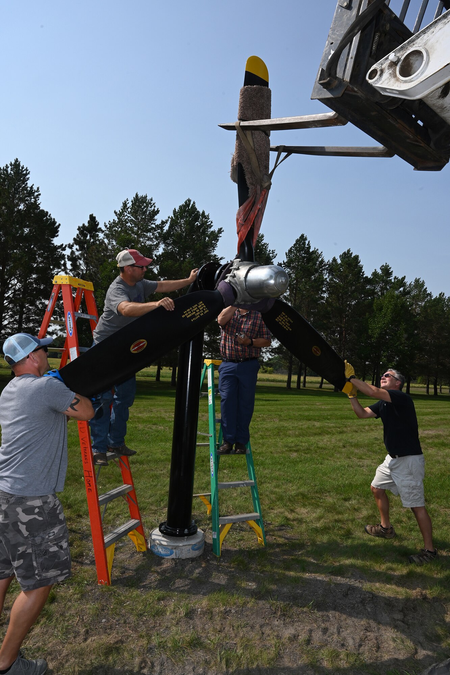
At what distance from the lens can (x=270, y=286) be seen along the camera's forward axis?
407 centimetres

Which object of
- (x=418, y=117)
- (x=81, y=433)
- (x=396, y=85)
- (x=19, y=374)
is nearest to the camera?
(x=396, y=85)

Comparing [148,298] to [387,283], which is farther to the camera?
[387,283]

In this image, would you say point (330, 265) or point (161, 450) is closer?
point (161, 450)

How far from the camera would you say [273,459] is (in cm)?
996

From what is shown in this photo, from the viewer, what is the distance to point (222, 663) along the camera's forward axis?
10.9 ft

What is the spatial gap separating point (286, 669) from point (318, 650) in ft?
1.19

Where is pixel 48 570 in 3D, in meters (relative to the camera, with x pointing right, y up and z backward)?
(-1.22, -1.61, -3.11)

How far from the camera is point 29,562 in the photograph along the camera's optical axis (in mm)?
3070

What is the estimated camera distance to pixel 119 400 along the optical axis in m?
5.23

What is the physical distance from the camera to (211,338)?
125 feet

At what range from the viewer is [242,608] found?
407 centimetres

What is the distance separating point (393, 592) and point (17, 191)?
1500 inches

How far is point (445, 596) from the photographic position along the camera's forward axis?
4.50 m

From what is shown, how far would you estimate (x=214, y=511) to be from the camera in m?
5.18

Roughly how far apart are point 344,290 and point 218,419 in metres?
48.9

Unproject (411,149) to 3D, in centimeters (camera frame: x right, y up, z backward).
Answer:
(122, 124, -296)

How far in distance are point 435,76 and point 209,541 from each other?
202 inches

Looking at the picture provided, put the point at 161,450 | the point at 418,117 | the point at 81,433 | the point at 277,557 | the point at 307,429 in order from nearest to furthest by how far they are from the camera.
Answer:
the point at 418,117, the point at 81,433, the point at 277,557, the point at 161,450, the point at 307,429

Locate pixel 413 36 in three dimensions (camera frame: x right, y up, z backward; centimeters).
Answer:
(94, 151, -226)

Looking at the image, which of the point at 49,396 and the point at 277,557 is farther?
the point at 277,557

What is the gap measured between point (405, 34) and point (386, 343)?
1958 inches

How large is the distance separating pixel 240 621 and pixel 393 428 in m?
2.95
